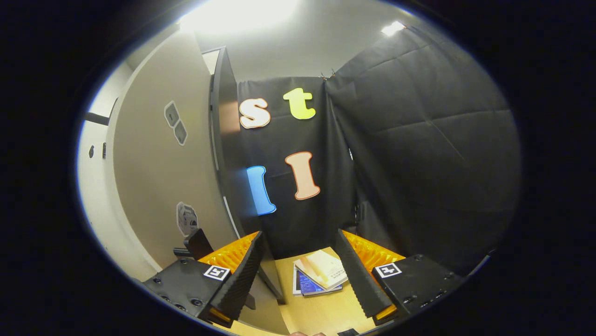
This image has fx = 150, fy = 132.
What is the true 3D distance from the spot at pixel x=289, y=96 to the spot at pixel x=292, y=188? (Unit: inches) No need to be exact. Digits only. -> 26
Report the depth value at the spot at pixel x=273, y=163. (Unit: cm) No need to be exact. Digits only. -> 77
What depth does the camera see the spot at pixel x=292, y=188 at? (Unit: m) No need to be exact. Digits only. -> 0.80
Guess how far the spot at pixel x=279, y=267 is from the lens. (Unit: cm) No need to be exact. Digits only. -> 65
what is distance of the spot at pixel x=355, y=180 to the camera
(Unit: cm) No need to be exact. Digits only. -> 88
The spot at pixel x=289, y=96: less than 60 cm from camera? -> No.
